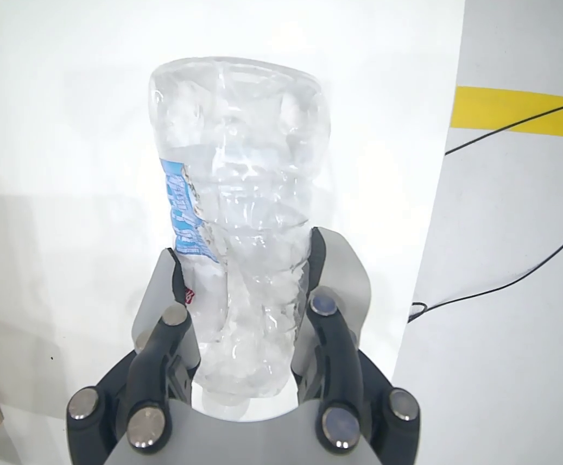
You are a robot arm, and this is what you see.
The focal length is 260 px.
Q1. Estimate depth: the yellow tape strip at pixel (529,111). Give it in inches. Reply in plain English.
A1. The yellow tape strip at pixel (529,111) lies at roughly 25.4 inches from the camera.

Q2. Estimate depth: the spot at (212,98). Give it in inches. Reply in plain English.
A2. The spot at (212,98) lies at roughly 3.6 inches from the camera.

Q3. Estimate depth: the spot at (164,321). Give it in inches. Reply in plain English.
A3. The spot at (164,321) lies at roughly 3.1 inches from the camera.

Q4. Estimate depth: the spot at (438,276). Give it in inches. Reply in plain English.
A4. The spot at (438,276) lies at roughly 29.4 inches from the camera.

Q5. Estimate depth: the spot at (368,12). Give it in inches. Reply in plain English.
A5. The spot at (368,12) lies at roughly 5.2 inches from the camera.

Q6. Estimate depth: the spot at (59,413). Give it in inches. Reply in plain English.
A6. The spot at (59,413) lies at roughly 8.9 inches from the camera.

